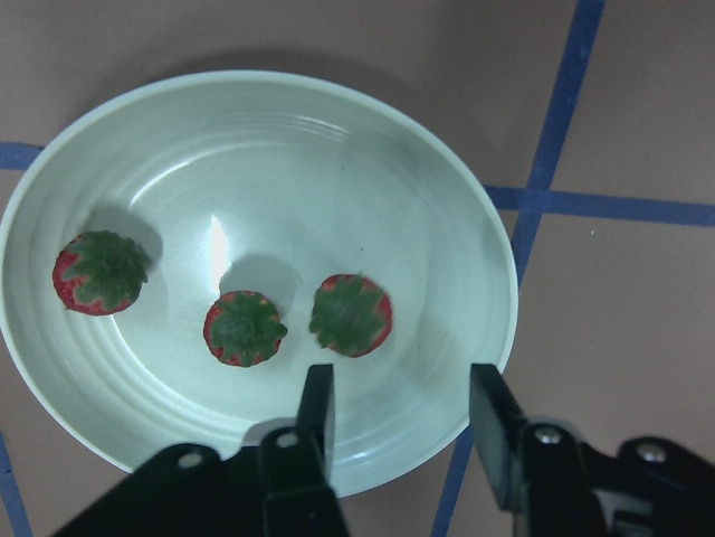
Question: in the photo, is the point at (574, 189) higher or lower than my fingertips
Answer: Higher

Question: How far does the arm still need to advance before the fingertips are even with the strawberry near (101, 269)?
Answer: 2.8 cm

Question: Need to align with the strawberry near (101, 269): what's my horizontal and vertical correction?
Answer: Left by 10.5 cm, up by 3.2 cm

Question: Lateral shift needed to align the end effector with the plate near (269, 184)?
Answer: Left by 4.8 cm

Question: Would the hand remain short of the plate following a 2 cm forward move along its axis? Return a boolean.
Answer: True

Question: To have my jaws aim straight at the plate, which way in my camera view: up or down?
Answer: Up

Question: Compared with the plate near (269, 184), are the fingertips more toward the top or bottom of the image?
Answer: Bottom

